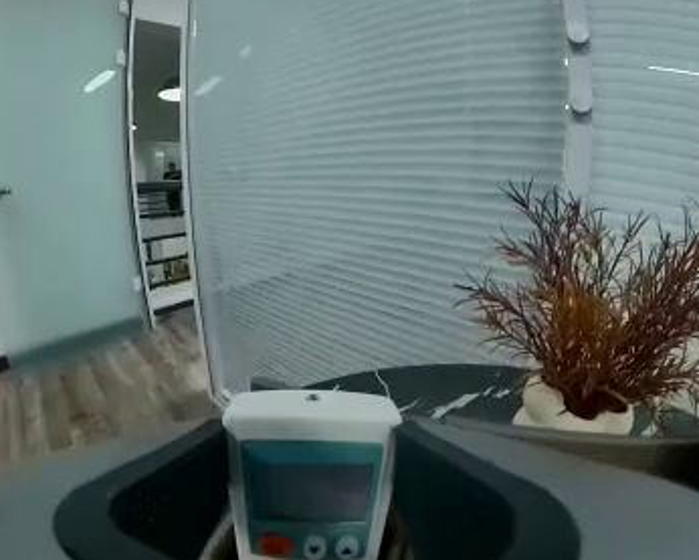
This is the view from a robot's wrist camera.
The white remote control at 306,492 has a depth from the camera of 9 cm.
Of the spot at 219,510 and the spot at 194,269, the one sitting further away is the spot at 194,269.
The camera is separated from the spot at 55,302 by 126 cm.
